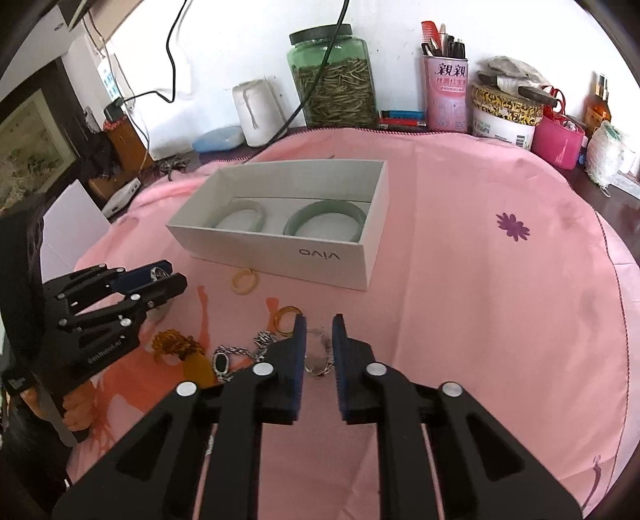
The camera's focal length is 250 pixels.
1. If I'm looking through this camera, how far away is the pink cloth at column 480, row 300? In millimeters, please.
137 mm
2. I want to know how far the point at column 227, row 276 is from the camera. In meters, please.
0.205 m
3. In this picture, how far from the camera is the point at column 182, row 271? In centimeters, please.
22.5 cm
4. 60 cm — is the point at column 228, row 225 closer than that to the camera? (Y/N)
Y
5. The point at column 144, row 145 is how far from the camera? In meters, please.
0.535 m
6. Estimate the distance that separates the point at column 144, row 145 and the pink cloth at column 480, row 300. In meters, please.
0.832 m
